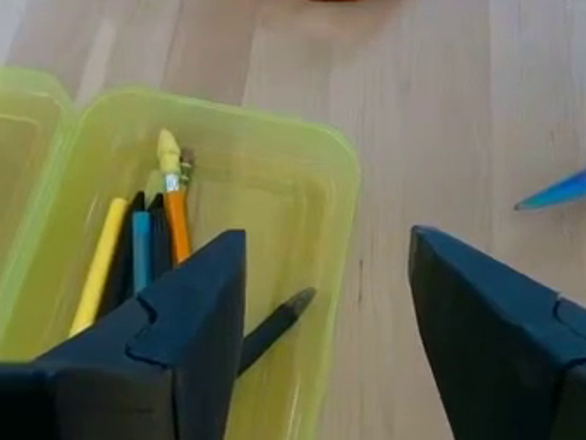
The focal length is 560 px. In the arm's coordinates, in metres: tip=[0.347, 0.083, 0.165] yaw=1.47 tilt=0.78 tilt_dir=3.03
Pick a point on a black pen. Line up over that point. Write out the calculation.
Black pen: at (282, 320)
Spot straight below the gripper: (300, 352)
Gap right in the image ≈ -0.008 m
Gap up in the image ≈ 0.014 m
Image right, in the arm's axes = (cos(yaw), sin(yaw)) = (cos(1.47), sin(1.47)) = (0.101, 0.995)
Image up, in the arm's axes = (-sin(yaw), cos(yaw)) = (-0.995, 0.101)
Move = gap right × image right + gap up × image up = -0.008 × (0.101, 0.995) + 0.014 × (-0.995, 0.101) = (-0.015, -0.007) m
Goal = tip + move = (0.347, 0.083) + (-0.015, -0.007) = (0.332, 0.076) m
Length of the move = √((-0.015)² + (-0.007)²) = 0.017 m
Lined up before the move (within 0.02 m)? 0.017 < 0.02, so yes
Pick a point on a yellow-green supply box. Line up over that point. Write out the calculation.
Yellow-green supply box: at (308, 157)
Spot straight below the gripper: (300, 352)
Gap right in the image ≈ 0.006 m
Gap up in the image ≈ 0.102 m
Image right, in the arm's axes = (cos(yaw), sin(yaw)) = (cos(1.47), sin(1.47)) = (0.101, 0.995)
Image up, in the arm's axes = (-sin(yaw), cos(yaw)) = (-0.995, 0.101)
Move = gap right × image right + gap up × image up = 0.006 × (0.101, 0.995) + 0.102 × (-0.995, 0.101) = (-0.101, 0.016) m
Goal = tip + move = (0.347, 0.083) + (-0.101, 0.016) = (0.246, 0.099) m
Length of the move = √((-0.101)² + 0.016²) = 0.102 m
Lined up before the move (within 0.02 m)? 0.102 ≥ 0.02, so no
